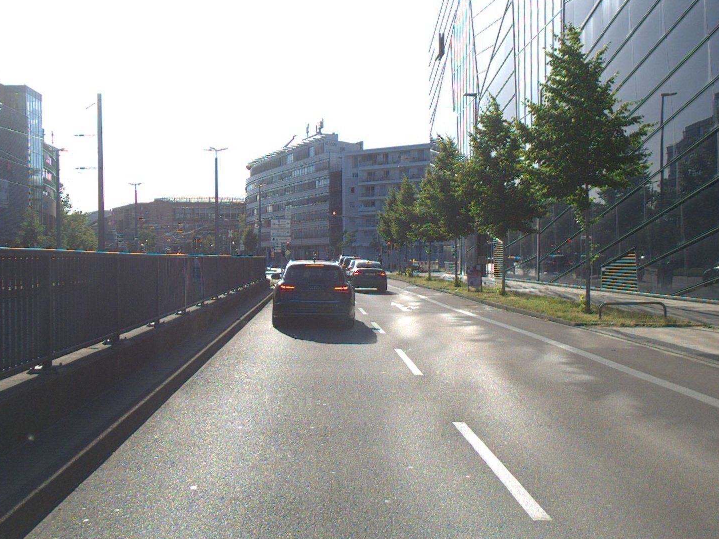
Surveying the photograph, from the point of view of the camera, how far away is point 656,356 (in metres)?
12.4

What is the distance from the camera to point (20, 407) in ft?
18.7

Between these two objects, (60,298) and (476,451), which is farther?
(60,298)

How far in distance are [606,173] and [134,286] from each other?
15391 millimetres

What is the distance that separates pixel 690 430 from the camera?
7280mm

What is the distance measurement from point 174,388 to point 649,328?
11.2 meters

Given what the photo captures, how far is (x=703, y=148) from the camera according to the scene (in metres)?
24.7

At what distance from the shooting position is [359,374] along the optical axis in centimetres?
1001

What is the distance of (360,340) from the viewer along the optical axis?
540 inches

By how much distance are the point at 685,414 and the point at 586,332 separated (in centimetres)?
809

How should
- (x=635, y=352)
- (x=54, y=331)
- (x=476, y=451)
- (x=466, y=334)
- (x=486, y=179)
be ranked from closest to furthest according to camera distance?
(x=476, y=451) < (x=54, y=331) < (x=635, y=352) < (x=466, y=334) < (x=486, y=179)

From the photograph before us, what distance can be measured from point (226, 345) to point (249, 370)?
2718 mm

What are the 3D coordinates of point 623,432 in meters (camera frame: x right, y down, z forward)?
(2.27, 1.34, 7.05)

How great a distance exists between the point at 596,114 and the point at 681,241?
7.34m

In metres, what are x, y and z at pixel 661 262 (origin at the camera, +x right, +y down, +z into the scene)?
(10.28, -0.23, 27.89)

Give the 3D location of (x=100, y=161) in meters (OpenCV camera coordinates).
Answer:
(-12.98, -5.17, 39.92)

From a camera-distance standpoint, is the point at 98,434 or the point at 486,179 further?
the point at 486,179

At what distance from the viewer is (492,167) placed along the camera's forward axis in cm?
3072

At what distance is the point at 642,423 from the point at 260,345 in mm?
6829

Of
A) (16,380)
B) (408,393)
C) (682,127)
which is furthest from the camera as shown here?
(682,127)

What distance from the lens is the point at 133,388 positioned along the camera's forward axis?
7.77 m

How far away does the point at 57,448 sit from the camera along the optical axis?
5427 millimetres

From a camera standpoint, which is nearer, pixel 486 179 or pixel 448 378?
pixel 448 378
